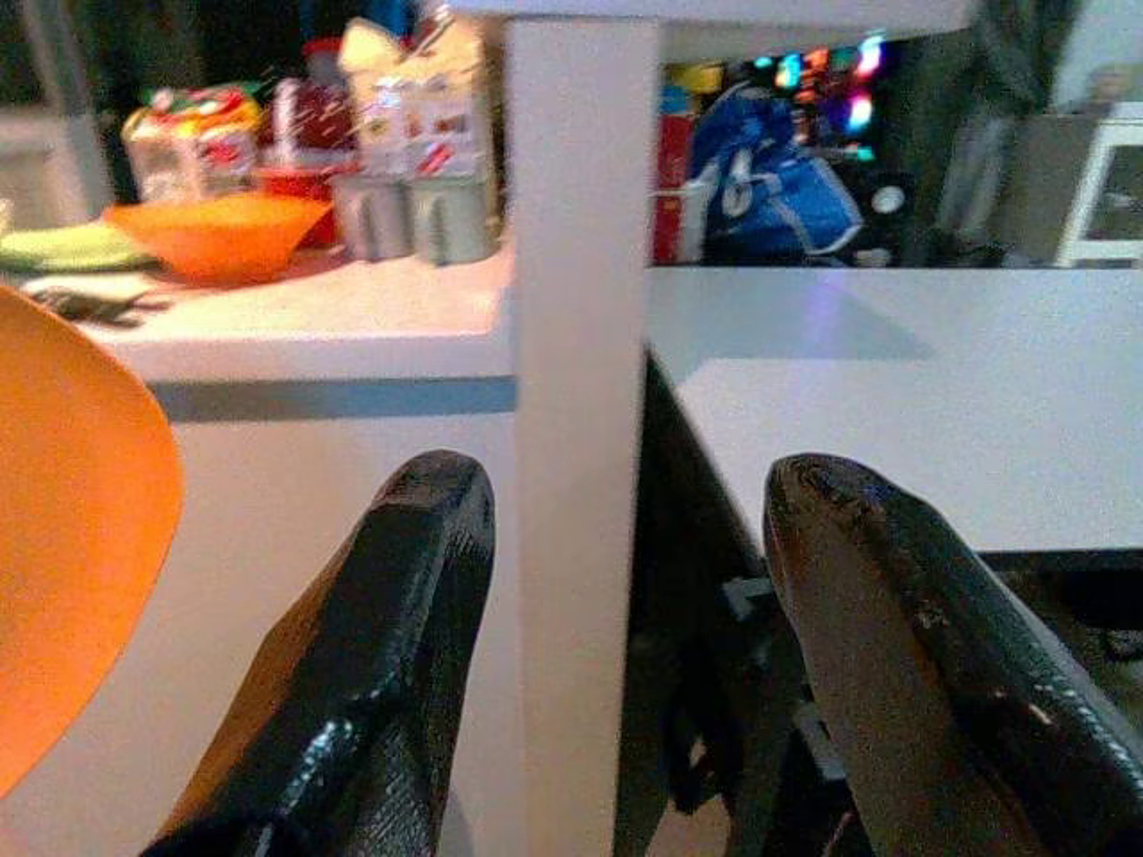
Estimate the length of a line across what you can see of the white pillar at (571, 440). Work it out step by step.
Physical size ≈ 9.5 cm
Edge pixels: (515, 440), (636, 440)
Size in pixels = 636 − 515 = 121 px
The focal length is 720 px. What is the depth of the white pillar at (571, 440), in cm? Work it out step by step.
Distance from the camera = focal length × physical size ÷ size in pixels = 720 × 9.5 ÷ 121 = 56.5 cm
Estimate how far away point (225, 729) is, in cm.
5.9
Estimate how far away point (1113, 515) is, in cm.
45.6
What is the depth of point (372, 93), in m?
0.758
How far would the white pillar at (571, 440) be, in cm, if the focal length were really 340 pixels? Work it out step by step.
Distance from the camera = focal length × physical size ÷ size in pixels = 340 × 9.5 ÷ 121 = 26.7 cm
